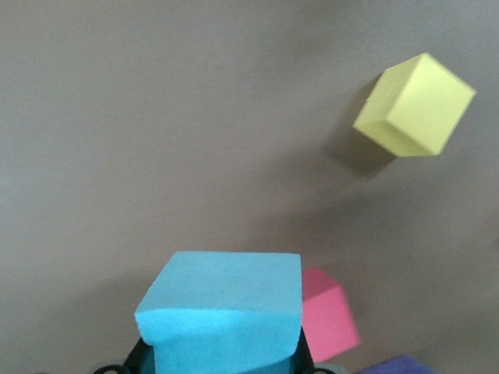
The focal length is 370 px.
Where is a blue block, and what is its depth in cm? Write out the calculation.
Position in the image: (219, 315)
Edges: (141, 334), (301, 284)
Size in pixels = √((301 - 141)² + (334 - 284)²) = 168 px
True size ≈ 6.3 cm
Distance = focal length × true size / size in pixels = 370 × 6.3 / 168 = 13.9 cm
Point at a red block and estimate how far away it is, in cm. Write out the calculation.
Position in the image: (328, 325)
Edges: (310, 269), (338, 353)
Size in pixels = √((338 - 310)² + (353 - 269)²) = 89 px
True size ≈ 8.1 cm
Distance = focal length × true size / size in pixels = 370 × 8.1 / 89 = 33.7 cm
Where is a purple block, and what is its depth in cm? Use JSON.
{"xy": [404, 368], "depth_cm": 37.3}
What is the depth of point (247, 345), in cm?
13.1
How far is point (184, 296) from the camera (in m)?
0.14
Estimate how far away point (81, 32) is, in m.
0.30
